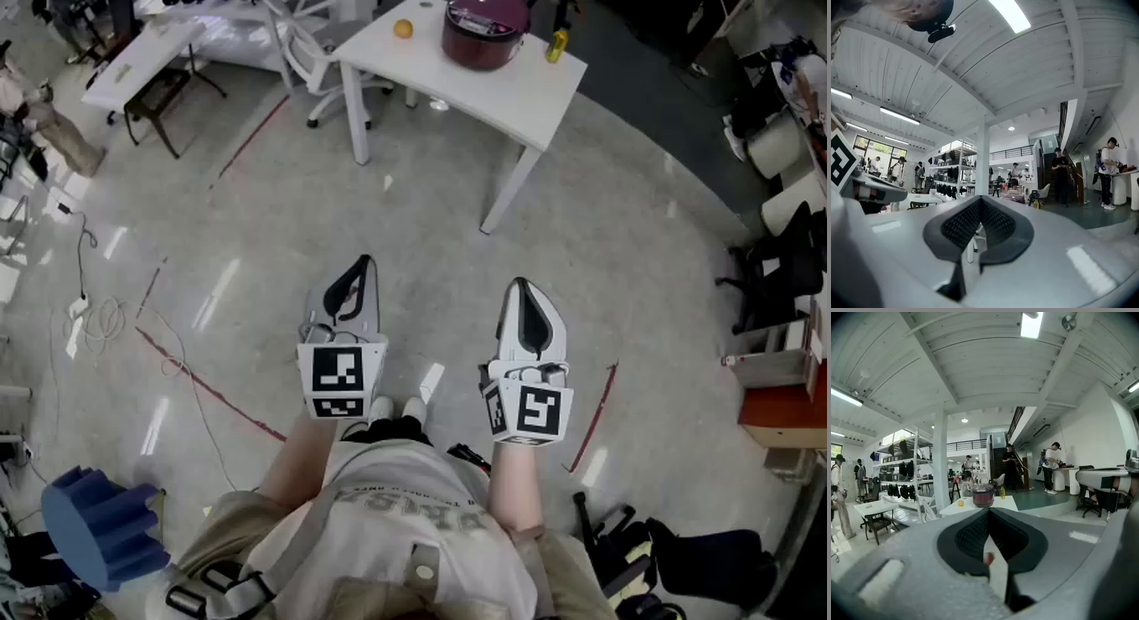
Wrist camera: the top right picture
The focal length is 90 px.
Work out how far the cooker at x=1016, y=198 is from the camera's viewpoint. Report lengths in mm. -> 831 mm
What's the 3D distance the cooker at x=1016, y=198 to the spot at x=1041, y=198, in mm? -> 1128 mm
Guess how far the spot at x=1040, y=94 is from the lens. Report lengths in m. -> 1.515 m
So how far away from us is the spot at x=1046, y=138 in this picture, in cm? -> 578.7 cm
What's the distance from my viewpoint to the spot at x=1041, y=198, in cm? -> 150.5 cm
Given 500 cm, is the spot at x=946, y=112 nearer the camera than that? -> Yes
